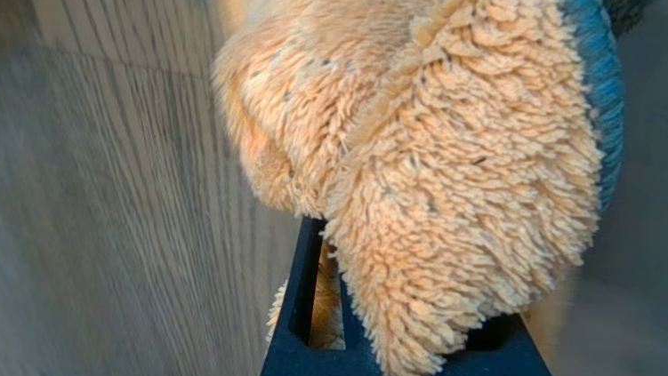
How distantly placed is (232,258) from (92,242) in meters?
0.113

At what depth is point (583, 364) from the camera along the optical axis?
22.2cm

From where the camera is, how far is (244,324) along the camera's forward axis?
321 millimetres

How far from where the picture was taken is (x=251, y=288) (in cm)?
30.0

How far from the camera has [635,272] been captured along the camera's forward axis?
0.190 meters

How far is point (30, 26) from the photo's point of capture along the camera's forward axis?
0.274 meters

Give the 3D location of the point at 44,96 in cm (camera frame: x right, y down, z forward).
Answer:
(-15.2, -4.8, 29.7)

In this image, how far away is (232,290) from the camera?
0.309 m

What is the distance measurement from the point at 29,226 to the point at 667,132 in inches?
14.77

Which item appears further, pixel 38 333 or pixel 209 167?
pixel 38 333

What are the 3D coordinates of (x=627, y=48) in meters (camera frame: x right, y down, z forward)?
(0.082, -0.039, 0.157)

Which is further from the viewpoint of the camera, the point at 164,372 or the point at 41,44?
the point at 164,372

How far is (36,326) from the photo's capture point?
46.1 cm

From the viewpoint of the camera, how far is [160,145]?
0.275 m

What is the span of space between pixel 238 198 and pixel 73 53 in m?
0.105

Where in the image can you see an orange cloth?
(439,136)

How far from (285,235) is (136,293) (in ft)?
0.479
